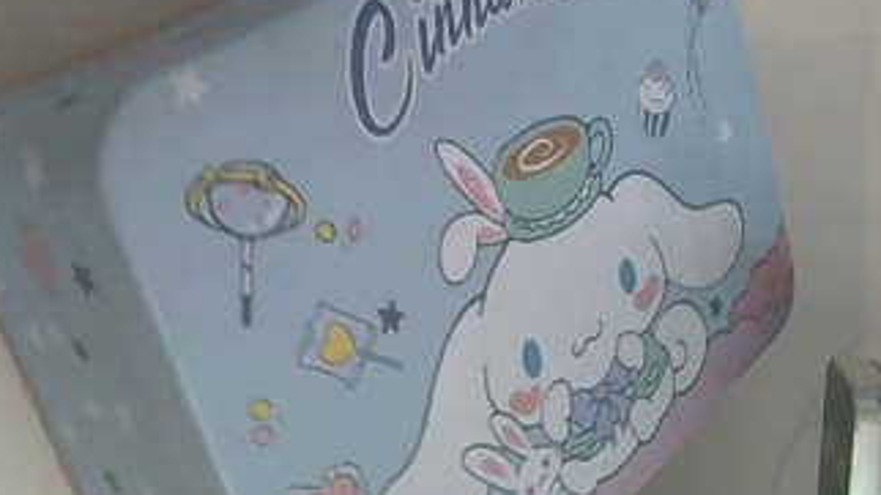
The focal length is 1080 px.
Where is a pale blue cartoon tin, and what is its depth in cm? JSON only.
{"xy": [378, 263], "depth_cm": 18.6}
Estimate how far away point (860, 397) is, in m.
0.235
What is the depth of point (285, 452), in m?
0.173
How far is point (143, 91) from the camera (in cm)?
15.8
